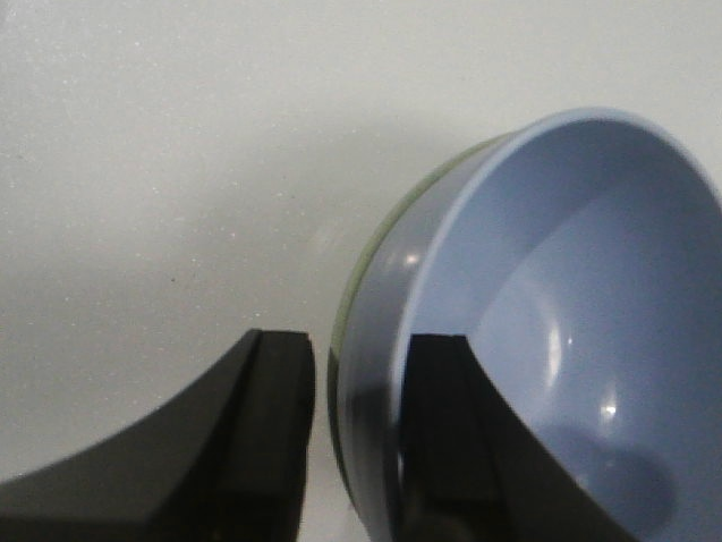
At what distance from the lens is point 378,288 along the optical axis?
0.117 meters

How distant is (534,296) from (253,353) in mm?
117

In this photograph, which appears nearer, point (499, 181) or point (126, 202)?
point (499, 181)

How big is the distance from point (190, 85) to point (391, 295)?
0.119m

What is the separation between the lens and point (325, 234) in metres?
0.196

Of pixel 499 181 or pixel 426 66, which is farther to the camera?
pixel 426 66

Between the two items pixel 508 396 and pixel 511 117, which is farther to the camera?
pixel 511 117

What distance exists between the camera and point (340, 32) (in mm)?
194

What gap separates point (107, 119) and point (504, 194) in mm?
130

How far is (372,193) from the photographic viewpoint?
19.8 cm

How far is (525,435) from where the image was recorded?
0.278 feet

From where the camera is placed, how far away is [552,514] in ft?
0.228

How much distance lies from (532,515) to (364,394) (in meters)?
0.043

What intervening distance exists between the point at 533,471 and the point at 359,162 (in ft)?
0.455

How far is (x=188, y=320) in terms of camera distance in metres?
0.189

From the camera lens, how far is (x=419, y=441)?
8.4 cm

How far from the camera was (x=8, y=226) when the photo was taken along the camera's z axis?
0.580 feet

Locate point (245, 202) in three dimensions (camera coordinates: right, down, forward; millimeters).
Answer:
(-40, -24, 190)

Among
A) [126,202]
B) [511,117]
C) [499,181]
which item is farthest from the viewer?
[511,117]

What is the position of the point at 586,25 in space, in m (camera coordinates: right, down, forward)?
(0.088, -0.095, 0.213)

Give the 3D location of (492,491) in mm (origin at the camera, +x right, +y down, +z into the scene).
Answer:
(17, 28, 73)

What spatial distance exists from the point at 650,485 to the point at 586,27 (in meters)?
0.165

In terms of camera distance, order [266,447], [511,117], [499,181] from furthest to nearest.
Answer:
[511,117]
[499,181]
[266,447]
